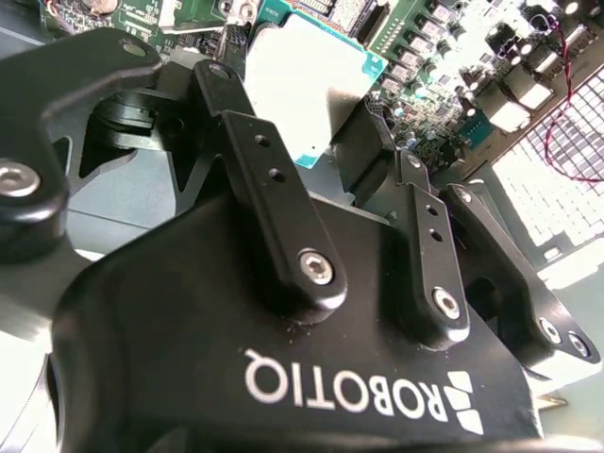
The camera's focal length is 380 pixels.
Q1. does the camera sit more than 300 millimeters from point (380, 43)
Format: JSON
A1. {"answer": false}

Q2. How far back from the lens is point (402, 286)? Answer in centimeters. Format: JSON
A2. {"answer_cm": 8.7}

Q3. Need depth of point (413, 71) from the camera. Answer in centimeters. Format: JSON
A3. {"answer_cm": 25.3}

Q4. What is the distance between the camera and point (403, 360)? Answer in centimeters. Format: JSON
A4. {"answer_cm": 7.5}

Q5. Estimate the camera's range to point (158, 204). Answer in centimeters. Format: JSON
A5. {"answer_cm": 20.5}

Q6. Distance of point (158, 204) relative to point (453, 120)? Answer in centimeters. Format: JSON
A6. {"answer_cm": 22.3}

